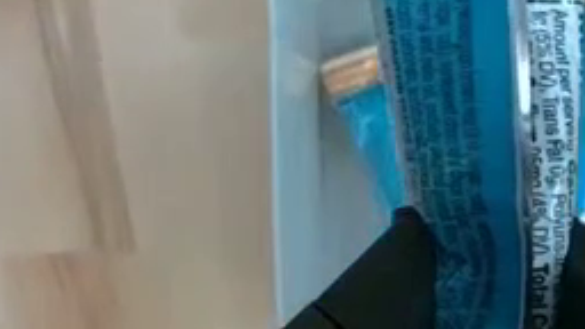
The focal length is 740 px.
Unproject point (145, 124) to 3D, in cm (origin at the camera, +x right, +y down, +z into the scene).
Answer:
(-5.6, -1.6, 30.8)

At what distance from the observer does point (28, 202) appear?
31.9cm

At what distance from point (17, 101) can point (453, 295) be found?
0.258 metres

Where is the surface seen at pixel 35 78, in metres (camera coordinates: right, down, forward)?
(-0.097, -0.034, 0.309)

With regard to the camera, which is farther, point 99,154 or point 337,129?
point 99,154

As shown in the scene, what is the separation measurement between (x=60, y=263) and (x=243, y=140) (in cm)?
9.0

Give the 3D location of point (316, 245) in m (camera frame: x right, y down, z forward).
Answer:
(0.011, 0.031, 0.298)

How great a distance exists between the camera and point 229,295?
12.48 inches

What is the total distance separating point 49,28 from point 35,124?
0.125ft

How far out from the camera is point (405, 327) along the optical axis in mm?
71

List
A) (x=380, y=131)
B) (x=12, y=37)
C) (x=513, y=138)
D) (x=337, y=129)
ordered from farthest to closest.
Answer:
(x=12, y=37)
(x=337, y=129)
(x=380, y=131)
(x=513, y=138)

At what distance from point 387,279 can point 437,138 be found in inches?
0.74

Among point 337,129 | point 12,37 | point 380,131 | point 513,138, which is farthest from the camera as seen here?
point 12,37

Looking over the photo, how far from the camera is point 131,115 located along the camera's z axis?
12.11 inches

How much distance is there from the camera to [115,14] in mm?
301

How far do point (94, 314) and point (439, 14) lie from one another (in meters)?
0.270

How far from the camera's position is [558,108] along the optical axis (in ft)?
0.279

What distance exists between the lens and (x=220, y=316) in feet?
1.047

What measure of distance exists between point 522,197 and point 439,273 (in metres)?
0.014

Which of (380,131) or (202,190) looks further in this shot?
(202,190)

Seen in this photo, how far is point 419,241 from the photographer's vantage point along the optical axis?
0.090 m

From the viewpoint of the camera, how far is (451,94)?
0.086 metres

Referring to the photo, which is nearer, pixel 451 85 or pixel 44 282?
pixel 451 85
